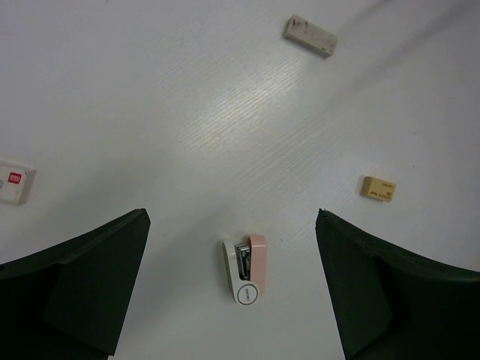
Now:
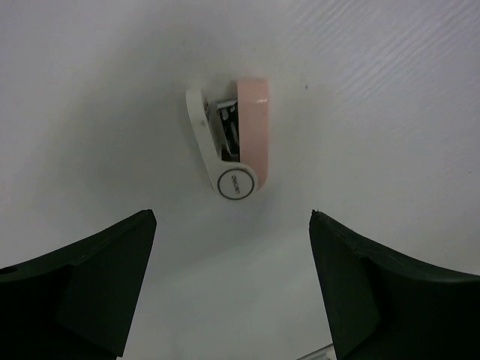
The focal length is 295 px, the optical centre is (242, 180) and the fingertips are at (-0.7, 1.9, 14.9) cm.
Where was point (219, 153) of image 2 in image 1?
[239, 275]
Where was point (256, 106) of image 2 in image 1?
[260, 248]
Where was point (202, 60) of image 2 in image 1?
[231, 225]
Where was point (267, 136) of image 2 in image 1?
[265, 265]
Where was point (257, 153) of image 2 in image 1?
[259, 275]
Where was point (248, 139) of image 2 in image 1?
[255, 267]
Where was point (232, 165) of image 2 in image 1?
[246, 282]
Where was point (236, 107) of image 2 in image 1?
[250, 249]
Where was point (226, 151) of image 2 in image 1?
[241, 274]
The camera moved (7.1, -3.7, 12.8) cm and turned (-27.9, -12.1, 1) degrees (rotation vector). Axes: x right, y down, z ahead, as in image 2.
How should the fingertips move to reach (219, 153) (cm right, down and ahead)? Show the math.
Same point in image 1: (239, 275)
Lens distortion: small
Corrected for the turn = (239, 275) rotated by (27.9, 12.1, -1) degrees = (303, 127)
Disparity in x = 303 - 219 = 84 px
Pixels from centre = 303 - 242 = 61 px
Depth = (focal length * move right - pixels from centre * move ahead) / disparity = (295 * 7.1 - 61 * 12.8) / 84 = (2094.5 - 780.8) / 84 = 1313.7 / 84 = 15.6 cm
Right of the camera = (x - centre x) * depth / focal length = (219 - 242) * 15.6 / 295 = -1.2 cm
Down from the camera = (y - centre y) * depth / focal length = (153 - 180) * 15.6 / 295 = -1.4 cm
From the fingertips = (right, down, depth) - fingertips = (-1.2, -1.4, 15.6) - (-0.7, 1.9, 14.9) = (-0.5, -3.3, 0.7) cm
Between the fingers? no
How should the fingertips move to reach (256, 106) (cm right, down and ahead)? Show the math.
Same point in image 1: (260, 248)
Lens distortion: small
Corrected for the turn = (260, 248) rotated by (27.9, 12.1, -1) degrees = (326, 100)
Disparity in x = 326 - 256 = 70 px
Pixels from centre = 326 - 242 = 84 px
Depth = (focal length * move right - pixels from centre * move ahead) / disparity = (295 * 7.1 - 84 * 12.8) / 70 = (2094.5 - 1075.2) / 70 = 1019.3 / 70 = 14.6 cm
Right of the camera = (x - centre x) * depth / focal length = (256 - 242) * 14.6 / 295 = 0.7 cm
Down from the camera = (y - centre y) * depth / focal length = (106 - 180) * 14.6 / 295 = -3.7 cm
From the fingertips = (right, down, depth) - fingertips = (0.7, -3.7, 14.6) - (-0.7, 1.9, 14.9) = (1.4, -5.6, -0.3) cm
Between the fingers? no
